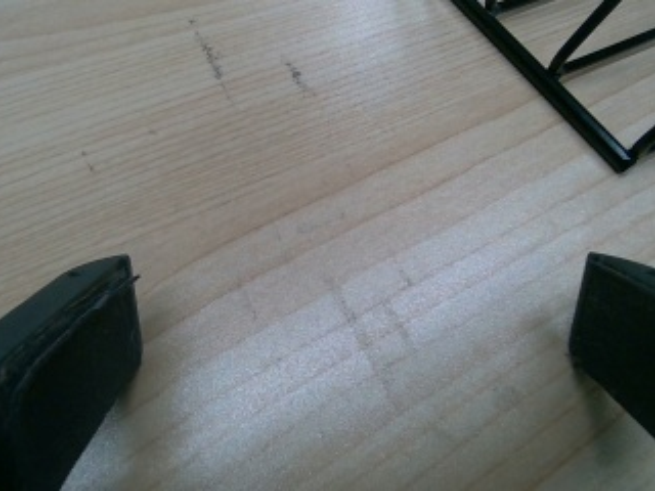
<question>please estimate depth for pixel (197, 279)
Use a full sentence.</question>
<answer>Seen from the camera, pixel (197, 279) lies at a depth of 0.106 m.</answer>
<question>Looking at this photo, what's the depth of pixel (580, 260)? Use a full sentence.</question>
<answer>Relative to the camera, pixel (580, 260) sits at a depth of 0.110 m.</answer>
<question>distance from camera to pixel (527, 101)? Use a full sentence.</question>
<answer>The camera depth at pixel (527, 101) is 0.131 m.</answer>
